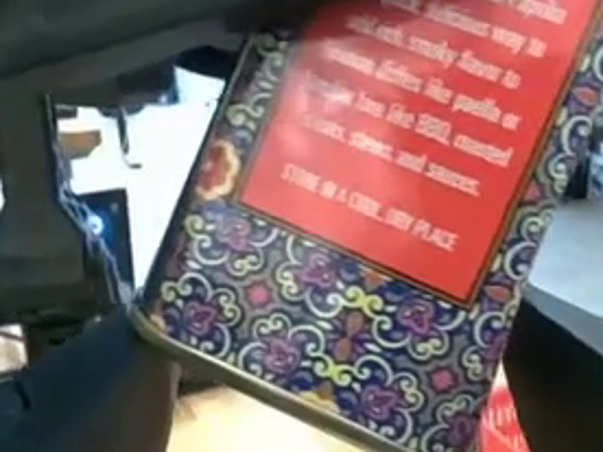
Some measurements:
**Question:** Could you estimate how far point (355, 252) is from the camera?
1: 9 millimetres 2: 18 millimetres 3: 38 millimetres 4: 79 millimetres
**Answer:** 4: 79 millimetres

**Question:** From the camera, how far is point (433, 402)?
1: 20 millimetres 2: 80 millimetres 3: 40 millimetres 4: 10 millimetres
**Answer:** 2: 80 millimetres

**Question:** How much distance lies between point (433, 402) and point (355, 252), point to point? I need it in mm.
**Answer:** 19 millimetres

